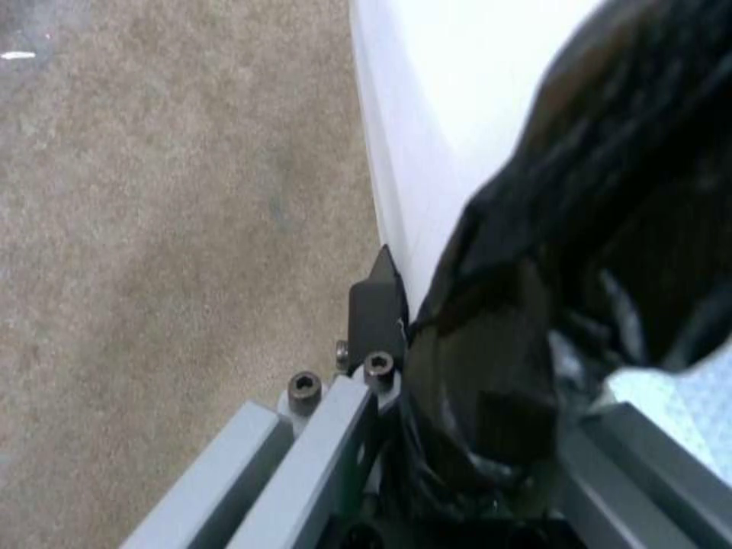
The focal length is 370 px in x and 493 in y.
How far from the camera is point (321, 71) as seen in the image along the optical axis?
0.452 metres

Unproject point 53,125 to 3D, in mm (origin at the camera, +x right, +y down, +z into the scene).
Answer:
(-284, -102, 334)

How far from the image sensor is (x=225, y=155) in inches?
15.41

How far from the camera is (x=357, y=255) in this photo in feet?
1.418

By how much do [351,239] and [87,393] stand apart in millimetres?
273

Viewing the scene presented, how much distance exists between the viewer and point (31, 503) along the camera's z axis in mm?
290

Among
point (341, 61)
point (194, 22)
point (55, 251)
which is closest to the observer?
point (55, 251)

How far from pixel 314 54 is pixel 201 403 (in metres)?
0.323

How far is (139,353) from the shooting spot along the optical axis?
0.334 m

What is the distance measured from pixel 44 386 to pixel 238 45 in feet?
1.018

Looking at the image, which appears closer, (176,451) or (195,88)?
(176,451)

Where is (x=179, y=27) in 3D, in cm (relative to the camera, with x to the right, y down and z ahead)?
(-19.8, -19.8, 39.3)

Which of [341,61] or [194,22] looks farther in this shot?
[341,61]

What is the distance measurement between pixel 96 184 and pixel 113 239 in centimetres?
4.3

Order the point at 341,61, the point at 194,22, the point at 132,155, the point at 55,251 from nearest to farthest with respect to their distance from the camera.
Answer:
the point at 55,251 < the point at 132,155 < the point at 194,22 < the point at 341,61

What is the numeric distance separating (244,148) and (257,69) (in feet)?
0.246

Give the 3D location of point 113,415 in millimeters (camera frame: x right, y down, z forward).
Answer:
(-218, 92, 319)

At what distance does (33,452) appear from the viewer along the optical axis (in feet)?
0.968

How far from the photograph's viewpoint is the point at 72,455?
304 mm

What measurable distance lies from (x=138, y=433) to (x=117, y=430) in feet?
0.053

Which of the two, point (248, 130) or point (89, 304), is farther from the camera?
point (248, 130)

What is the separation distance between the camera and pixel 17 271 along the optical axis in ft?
1.013

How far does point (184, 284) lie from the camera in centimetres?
35.7
